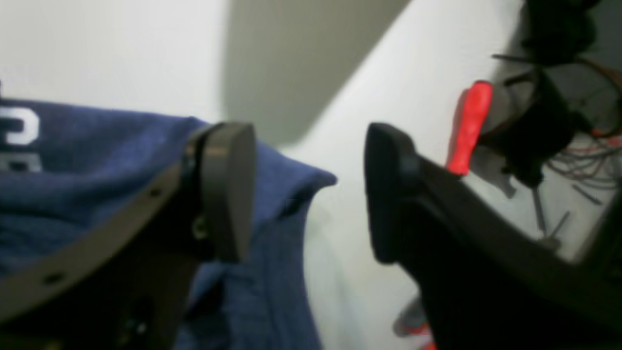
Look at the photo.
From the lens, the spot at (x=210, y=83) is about 195 millimetres away.
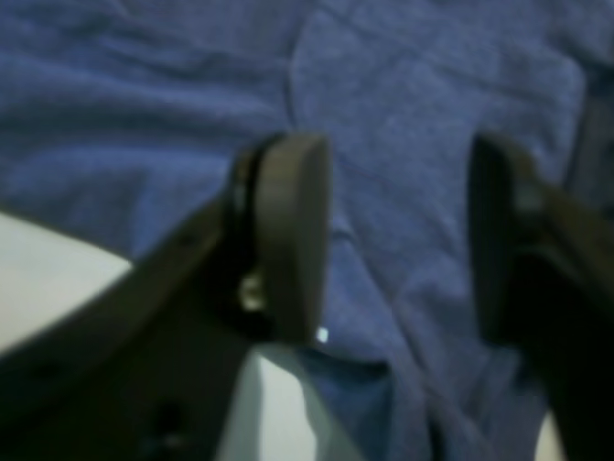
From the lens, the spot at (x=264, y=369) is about 216 millimetres away.
